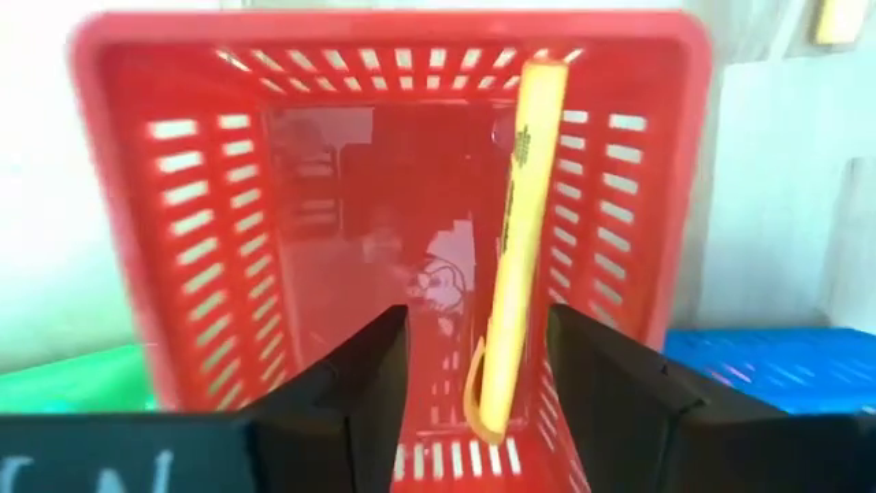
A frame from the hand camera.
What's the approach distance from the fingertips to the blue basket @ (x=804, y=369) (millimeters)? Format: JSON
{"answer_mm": 18}
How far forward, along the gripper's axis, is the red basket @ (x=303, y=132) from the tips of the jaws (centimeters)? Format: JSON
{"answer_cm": 3.8}
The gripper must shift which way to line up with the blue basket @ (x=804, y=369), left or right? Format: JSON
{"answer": "right"}
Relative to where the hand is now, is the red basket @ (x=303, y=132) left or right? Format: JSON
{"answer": "left"}
